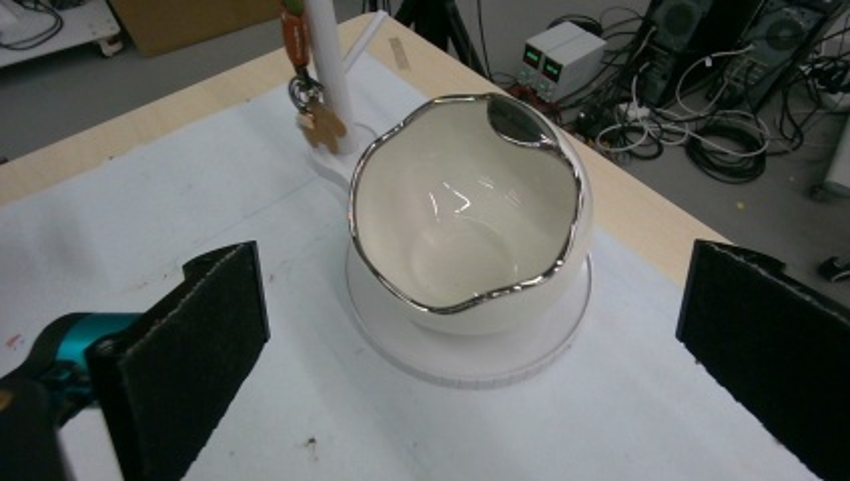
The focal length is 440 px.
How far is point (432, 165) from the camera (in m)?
0.278
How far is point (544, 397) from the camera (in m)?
0.258
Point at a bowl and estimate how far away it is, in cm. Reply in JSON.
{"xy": [470, 209], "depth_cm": 29.3}
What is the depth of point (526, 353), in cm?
25.9
